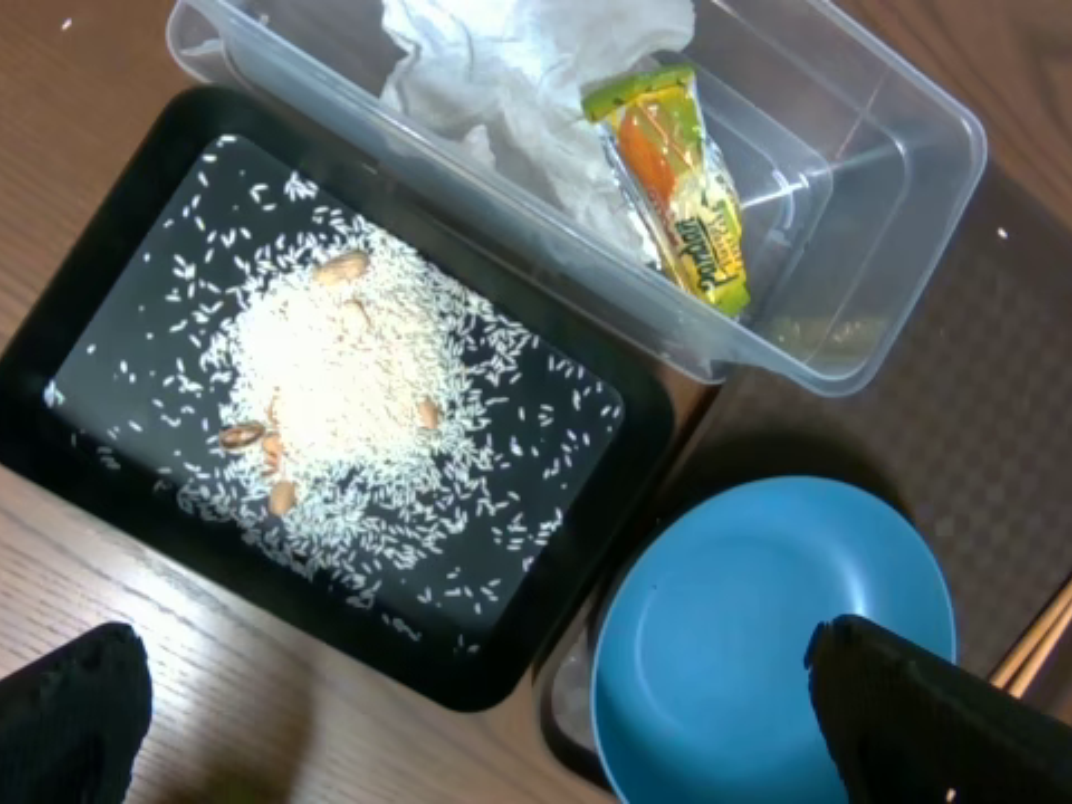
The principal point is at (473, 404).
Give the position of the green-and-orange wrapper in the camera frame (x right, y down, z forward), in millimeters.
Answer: (77, -133, 329)
